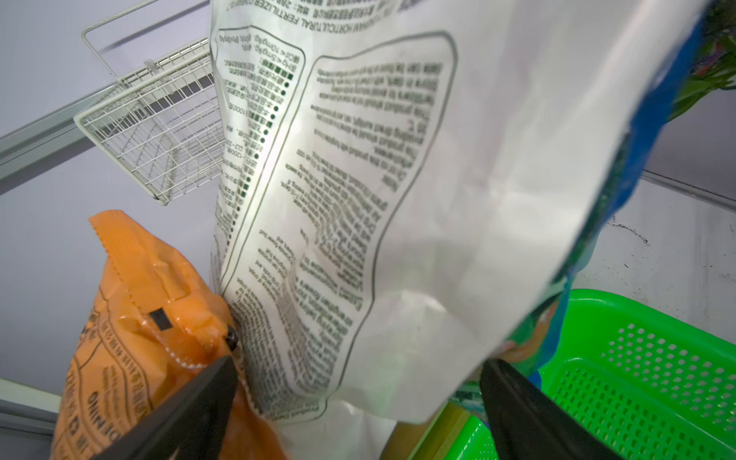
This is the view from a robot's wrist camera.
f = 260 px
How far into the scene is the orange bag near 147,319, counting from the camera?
10cm.

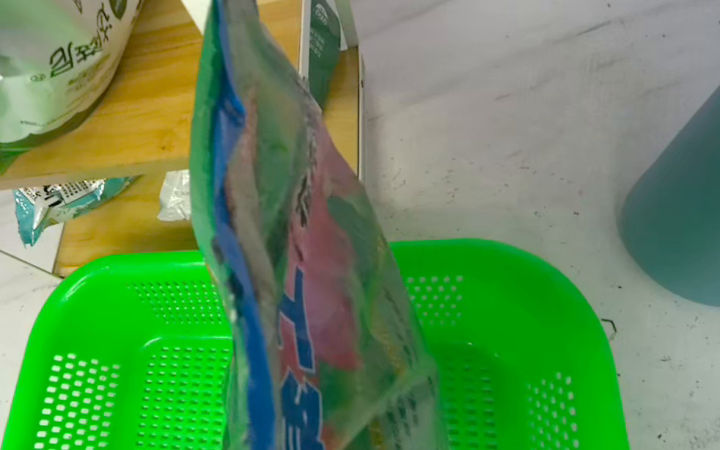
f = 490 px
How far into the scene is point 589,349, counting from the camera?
29cm.

